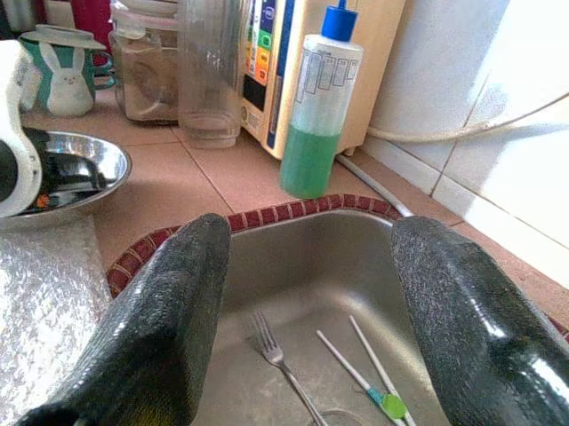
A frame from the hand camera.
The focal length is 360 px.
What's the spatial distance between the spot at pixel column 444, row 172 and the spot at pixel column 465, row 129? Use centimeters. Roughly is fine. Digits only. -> 6
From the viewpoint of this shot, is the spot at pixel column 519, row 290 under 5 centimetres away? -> No.
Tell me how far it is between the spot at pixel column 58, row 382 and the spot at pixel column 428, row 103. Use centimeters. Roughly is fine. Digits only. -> 47
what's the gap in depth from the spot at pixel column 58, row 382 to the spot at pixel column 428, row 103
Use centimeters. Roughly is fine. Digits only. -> 27
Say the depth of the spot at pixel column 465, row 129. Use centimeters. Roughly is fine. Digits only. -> 42
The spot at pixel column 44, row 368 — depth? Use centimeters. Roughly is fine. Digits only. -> 20
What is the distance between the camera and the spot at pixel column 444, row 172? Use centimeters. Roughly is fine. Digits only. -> 46
